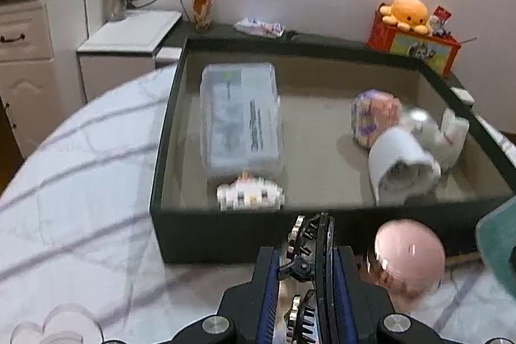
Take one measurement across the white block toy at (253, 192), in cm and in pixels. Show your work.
Physical size ≈ 4.5 cm
Edge pixels: (216, 194), (283, 191)
Apparent size = √((283 − 216)² + (194 − 191)²) = 67 px
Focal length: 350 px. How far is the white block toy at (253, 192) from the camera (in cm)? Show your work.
Depth = focal length × physical size ÷ apparent size = 350 × 4.5 ÷ 67 = 23.5 cm
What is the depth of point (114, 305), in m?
0.172
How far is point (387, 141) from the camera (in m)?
0.270
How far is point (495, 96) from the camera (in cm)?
162.5
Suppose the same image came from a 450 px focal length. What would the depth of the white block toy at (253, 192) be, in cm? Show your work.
Depth = focal length × physical size ÷ apparent size = 450 × 4.5 ÷ 67 = 30.2 cm
